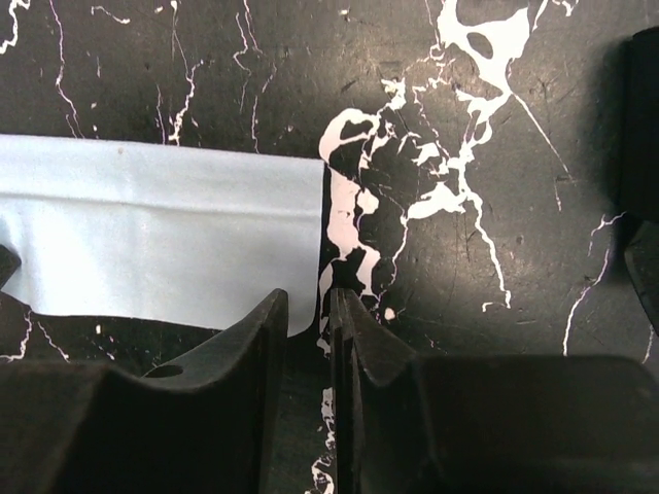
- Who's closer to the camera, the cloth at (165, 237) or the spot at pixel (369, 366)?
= spot at pixel (369, 366)
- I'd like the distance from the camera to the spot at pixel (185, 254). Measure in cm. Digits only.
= 15.3
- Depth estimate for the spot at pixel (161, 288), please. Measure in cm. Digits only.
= 15.8
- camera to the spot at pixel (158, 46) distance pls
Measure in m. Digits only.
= 0.132
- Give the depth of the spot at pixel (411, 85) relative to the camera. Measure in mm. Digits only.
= 128
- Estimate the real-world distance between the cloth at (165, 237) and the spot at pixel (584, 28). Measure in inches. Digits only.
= 6.0
